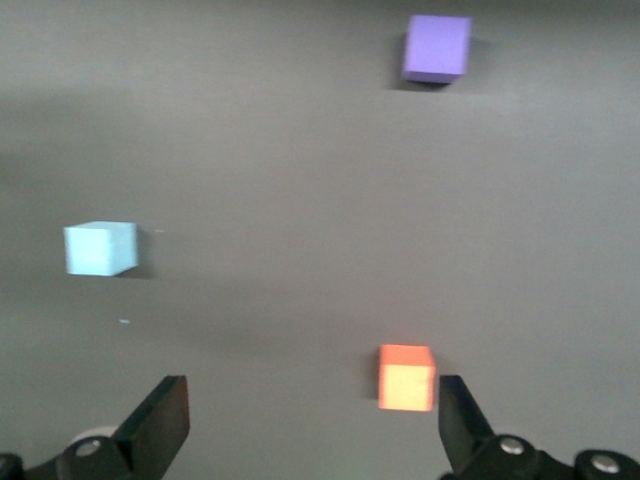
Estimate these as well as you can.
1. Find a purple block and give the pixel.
438,48
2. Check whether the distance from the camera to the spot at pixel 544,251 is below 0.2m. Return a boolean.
false
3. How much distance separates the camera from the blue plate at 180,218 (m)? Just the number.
no blue plate in this image
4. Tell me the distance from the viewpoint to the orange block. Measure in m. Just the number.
0.544
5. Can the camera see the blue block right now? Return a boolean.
true
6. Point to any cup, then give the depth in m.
no cup in view
